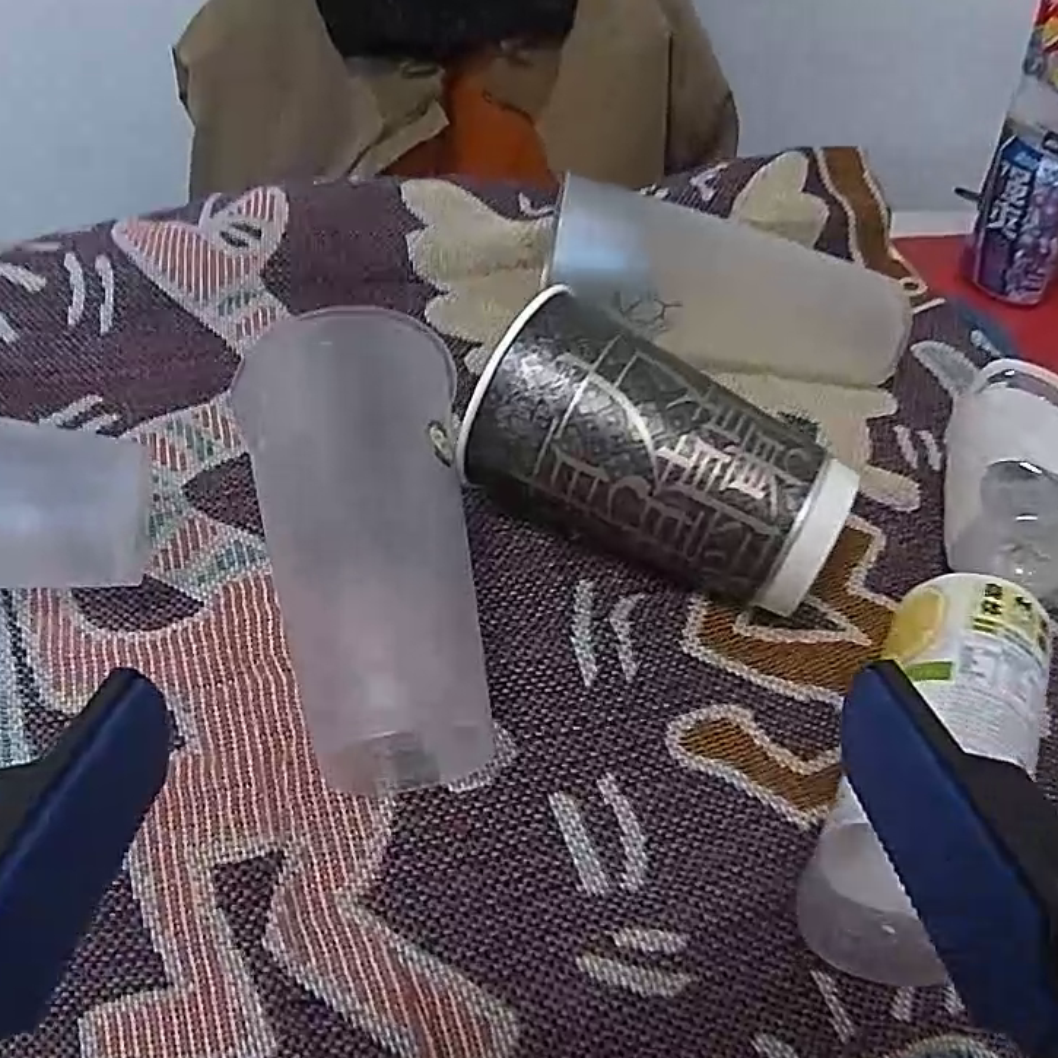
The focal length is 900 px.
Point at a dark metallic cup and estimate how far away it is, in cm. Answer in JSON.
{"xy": [593, 431], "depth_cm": 31.5}
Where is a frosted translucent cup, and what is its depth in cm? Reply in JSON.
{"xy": [342, 404], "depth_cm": 30.2}
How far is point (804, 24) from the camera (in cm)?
138.7
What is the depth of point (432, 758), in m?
0.259
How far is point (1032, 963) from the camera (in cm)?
6.3
